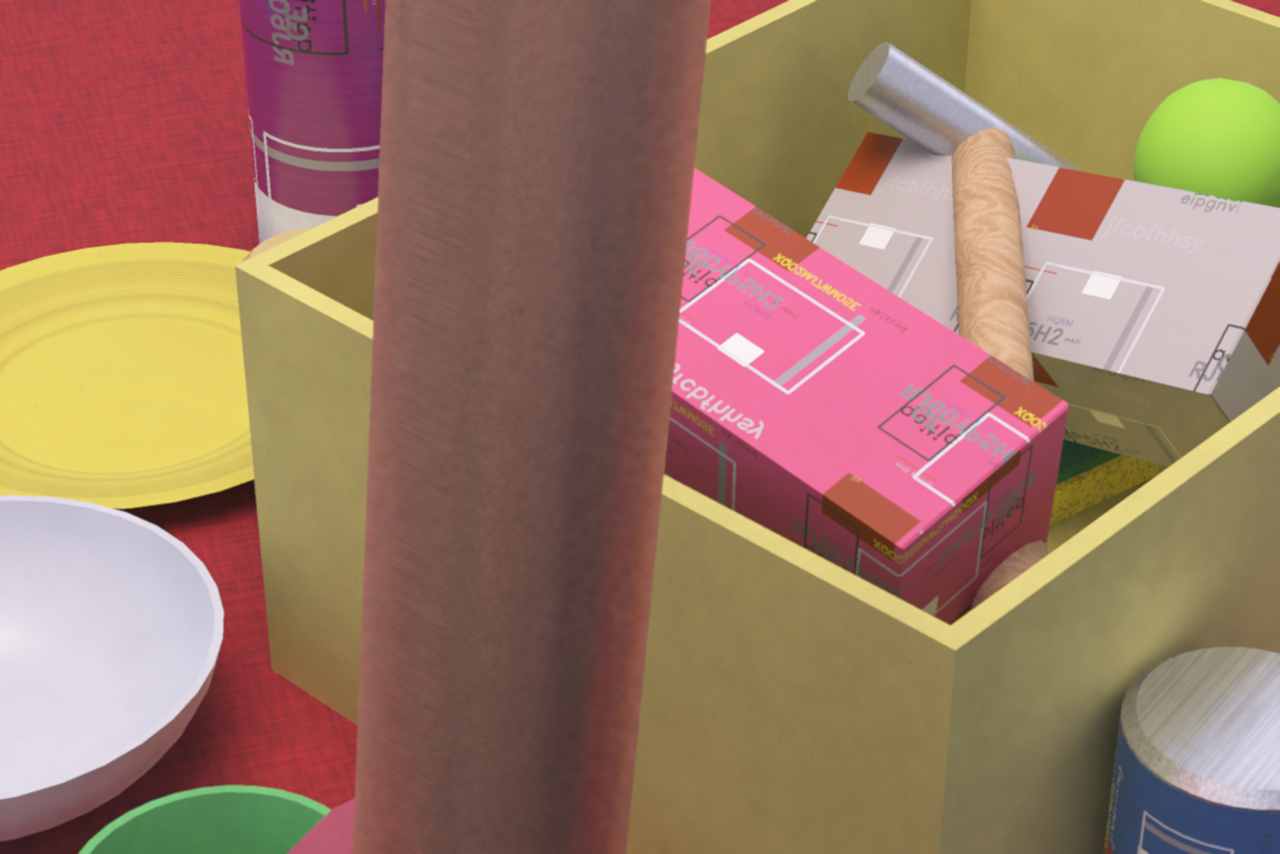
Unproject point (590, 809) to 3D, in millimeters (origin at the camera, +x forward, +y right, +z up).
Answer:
(655, -12, -89)

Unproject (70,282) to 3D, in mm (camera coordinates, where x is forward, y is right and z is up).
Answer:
(1225, -249, 63)

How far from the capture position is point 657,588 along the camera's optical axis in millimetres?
838

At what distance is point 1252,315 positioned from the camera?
0.964 m

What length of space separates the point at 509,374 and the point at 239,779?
420 millimetres

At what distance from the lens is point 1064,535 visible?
1.085 metres

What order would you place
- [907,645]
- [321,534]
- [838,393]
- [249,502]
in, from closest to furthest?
[907,645]
[838,393]
[321,534]
[249,502]

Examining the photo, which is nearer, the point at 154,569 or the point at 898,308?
the point at 898,308

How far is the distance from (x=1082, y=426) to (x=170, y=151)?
51.6 centimetres

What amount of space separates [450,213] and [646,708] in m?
0.324

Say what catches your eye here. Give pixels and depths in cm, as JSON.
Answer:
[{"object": "plate", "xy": [123, 375], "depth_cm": 117.9}]

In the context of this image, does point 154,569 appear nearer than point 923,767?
No

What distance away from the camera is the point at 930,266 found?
3.448 ft

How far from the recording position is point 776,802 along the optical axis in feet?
2.758

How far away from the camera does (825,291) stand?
2.843ft

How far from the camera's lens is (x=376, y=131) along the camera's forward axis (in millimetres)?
1200

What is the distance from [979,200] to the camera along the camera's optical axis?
3.383ft

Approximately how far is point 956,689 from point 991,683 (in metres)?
0.018
